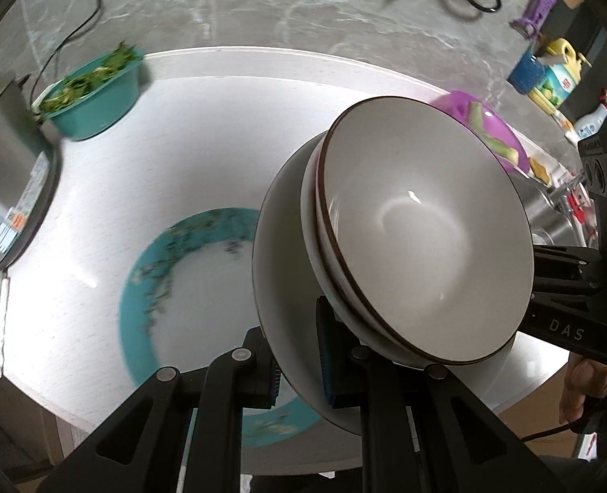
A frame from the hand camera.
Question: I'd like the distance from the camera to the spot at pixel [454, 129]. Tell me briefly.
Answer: 9.5 centimeters from the camera.

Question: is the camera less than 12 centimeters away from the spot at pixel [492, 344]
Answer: yes

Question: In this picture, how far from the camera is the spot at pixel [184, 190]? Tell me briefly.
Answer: Roughly 24.4 centimeters from the viewpoint.

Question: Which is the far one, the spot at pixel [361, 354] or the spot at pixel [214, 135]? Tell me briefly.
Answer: The farther one is the spot at pixel [214, 135].

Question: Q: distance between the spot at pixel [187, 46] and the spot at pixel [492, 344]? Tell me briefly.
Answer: About 49.5 centimeters.

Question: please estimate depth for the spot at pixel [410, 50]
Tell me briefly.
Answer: 29.2 centimeters, roughly.

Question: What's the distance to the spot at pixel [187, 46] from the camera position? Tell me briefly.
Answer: 27.6 centimeters from the camera.

